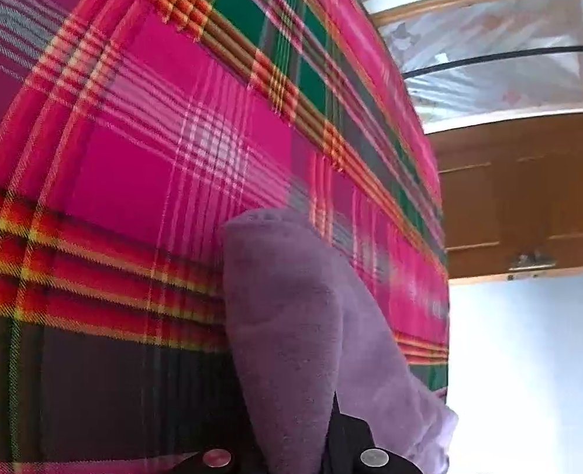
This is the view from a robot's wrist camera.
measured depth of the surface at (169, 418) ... 0.103 meters
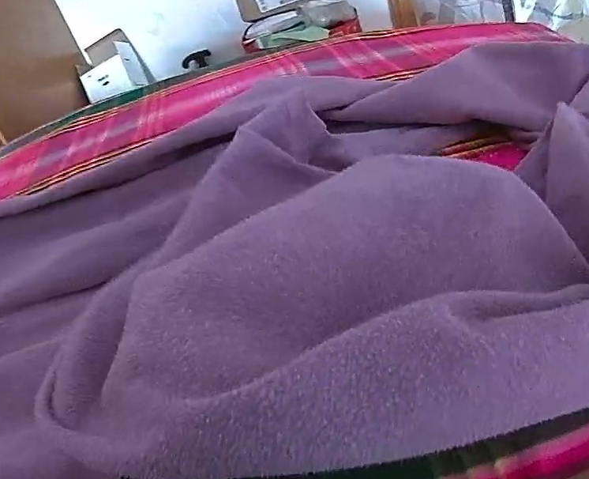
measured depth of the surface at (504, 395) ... 0.097 meters
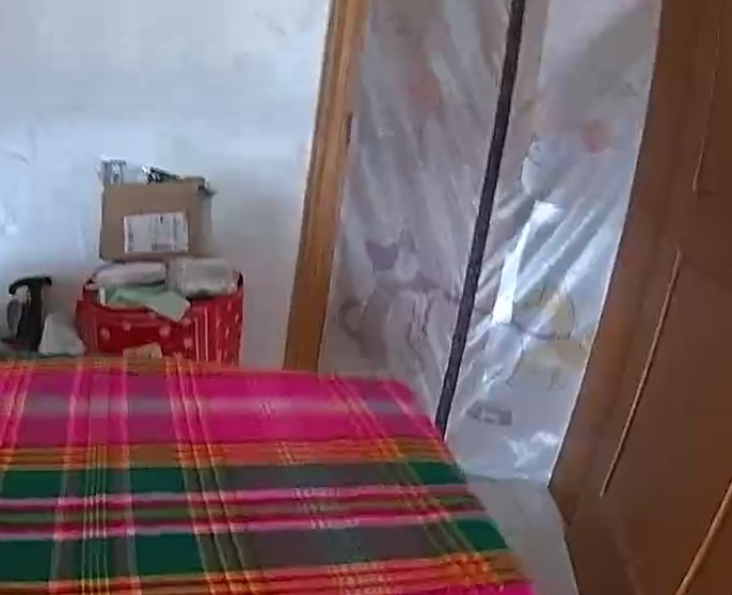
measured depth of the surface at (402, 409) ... 0.571 meters
